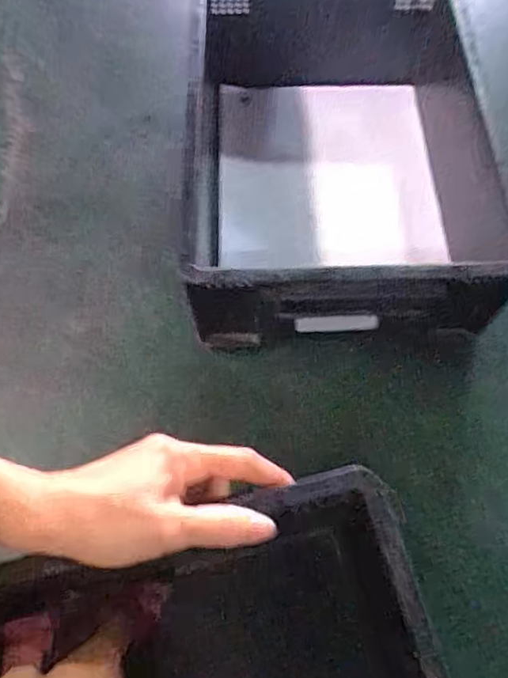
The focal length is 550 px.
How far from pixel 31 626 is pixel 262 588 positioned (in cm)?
14.9

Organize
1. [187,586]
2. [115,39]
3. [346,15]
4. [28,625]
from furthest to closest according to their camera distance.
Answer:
[115,39]
[346,15]
[187,586]
[28,625]

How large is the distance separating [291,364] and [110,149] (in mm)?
313

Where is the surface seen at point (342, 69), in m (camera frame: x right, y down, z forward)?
(0.094, -0.287, 0.591)

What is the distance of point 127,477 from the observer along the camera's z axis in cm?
29.3

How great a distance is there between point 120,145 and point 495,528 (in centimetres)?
50.4

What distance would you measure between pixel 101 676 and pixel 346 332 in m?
0.29

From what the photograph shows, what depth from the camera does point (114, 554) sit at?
28.2cm

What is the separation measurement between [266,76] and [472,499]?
46.8 cm

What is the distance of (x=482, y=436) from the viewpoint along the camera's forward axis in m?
0.43

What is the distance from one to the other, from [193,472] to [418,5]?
0.49 m

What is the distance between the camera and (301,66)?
59.1 cm

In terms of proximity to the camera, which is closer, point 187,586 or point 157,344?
point 187,586

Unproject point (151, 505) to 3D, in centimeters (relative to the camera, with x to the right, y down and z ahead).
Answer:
(-5.2, 8.5, 28.1)

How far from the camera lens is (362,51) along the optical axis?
574 mm

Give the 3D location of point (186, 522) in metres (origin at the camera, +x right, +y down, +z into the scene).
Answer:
(-0.035, 0.094, 0.283)

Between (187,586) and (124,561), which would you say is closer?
(124,561)

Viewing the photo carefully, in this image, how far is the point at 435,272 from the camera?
1.223 feet

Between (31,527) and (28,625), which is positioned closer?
(31,527)

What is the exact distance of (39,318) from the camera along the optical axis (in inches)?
19.72

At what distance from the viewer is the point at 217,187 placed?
546mm

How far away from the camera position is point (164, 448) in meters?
0.31

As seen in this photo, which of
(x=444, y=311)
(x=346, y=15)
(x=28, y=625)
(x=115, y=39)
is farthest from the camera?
(x=115, y=39)
